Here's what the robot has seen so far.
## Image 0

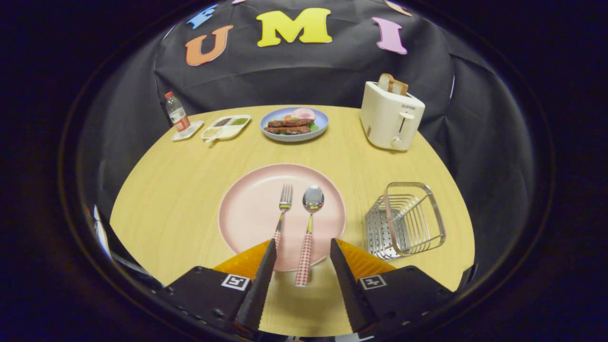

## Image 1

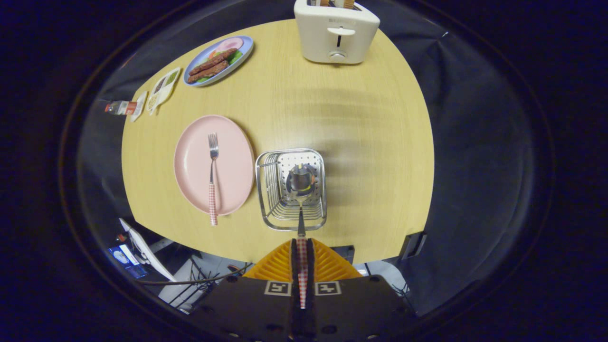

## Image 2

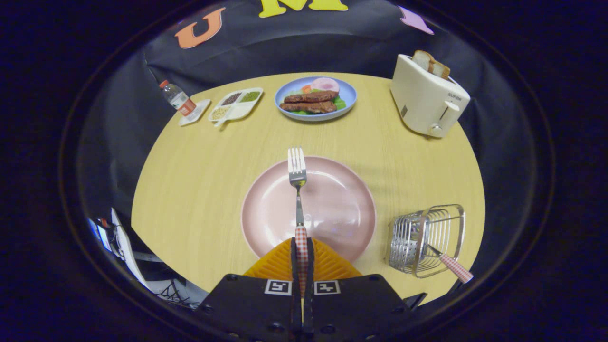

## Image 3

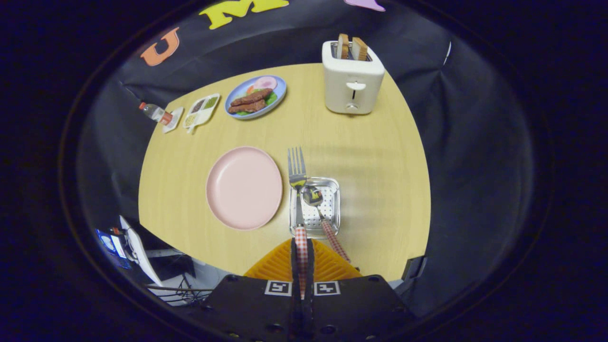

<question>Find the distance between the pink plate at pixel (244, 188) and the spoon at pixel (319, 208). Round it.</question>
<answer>18 centimetres</answer>
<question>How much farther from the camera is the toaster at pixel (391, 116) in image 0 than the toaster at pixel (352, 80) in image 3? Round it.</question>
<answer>6 centimetres</answer>
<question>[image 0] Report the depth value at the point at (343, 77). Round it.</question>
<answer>55 centimetres</answer>
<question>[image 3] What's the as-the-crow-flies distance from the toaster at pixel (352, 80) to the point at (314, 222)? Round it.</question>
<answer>33 centimetres</answer>
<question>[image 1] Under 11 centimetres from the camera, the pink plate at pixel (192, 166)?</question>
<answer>no</answer>
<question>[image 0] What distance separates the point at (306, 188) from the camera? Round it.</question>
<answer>28 centimetres</answer>
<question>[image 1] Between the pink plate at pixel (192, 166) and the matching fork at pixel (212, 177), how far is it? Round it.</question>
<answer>7 centimetres</answer>
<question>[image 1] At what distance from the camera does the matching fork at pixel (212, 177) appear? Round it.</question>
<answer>26 centimetres</answer>
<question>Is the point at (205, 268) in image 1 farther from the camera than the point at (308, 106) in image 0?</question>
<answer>yes</answer>
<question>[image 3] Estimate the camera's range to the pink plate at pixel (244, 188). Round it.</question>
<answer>34 centimetres</answer>
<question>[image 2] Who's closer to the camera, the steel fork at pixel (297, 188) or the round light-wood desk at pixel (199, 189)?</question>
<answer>the steel fork</answer>
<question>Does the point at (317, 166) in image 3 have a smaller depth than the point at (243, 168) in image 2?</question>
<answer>no</answer>
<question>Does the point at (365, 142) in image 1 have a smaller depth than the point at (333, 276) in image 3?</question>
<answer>no</answer>
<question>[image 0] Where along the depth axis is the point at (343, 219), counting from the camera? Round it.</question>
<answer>21 centimetres</answer>
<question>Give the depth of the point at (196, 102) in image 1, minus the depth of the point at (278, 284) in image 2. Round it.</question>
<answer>19 centimetres</answer>
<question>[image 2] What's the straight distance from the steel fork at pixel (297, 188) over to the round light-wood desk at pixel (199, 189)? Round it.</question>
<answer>25 centimetres</answer>
